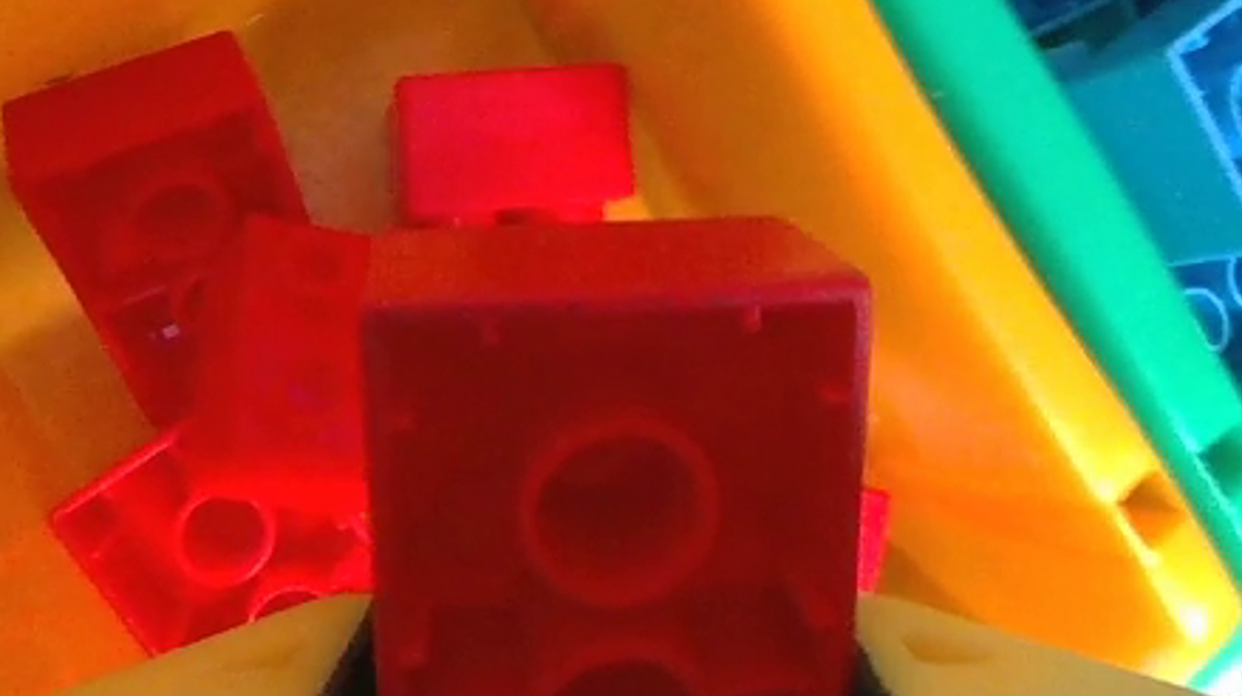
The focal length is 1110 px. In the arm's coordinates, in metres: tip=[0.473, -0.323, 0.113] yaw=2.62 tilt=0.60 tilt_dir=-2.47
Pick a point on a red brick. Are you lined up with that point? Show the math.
Red brick: at (618, 538)
Going straight down, the gripper lands at: (605, 645)
Gap right in the picture ≈ -0.005 m
Gap up in the picture ≈ 0.012 m
Picture right, in the arm's axes = (cos(yaw), sin(yaw)) = (cos(2.62), sin(2.62)) = (-0.867, 0.498)
Picture up, in the arm's axes = (-sin(yaw), cos(yaw)) = (-0.498, -0.867)
Move = gap right × picture right + gap up × picture up = -0.005 × (-0.867, 0.498) + 0.012 × (-0.498, -0.867) = (-0.002, -0.013) m
New position = tip + move = (0.473, -0.323) + (-0.002, -0.013) = (0.471, -0.336) m
Distance to move = √((-0.002)² + (-0.013)²) = 0.013 m
Lined up (within 0.02 m)? 0.013 < 0.02, so yes
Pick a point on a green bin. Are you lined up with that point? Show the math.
Green bin: at (994, 91)
Going straight down, the gripper lands at: (605, 645)
Gap right in the picture ≈ 0.045 m
Gap up in the picture ≈ 0.051 m
Picture right, in the arm's axes = (cos(yaw), sin(yaw)) = (cos(2.62), sin(2.62)) = (-0.867, 0.498)
Picture up, in the arm's axes = (-sin(yaw), cos(yaw)) = (-0.498, -0.867)
Move = gap right × picture right + gap up × picture up = 0.045 × (-0.867, 0.498) + 0.051 × (-0.498, -0.867) = (-0.064, -0.022) m
New position = tip + move = (0.473, -0.323) + (-0.064, -0.022) = (0.409, -0.345) m
Distance to move = √((-0.064)² + (-0.022)²) = 0.068 m
Lined up (within 0.02 m)? 0.068 ≥ 0.02, so no
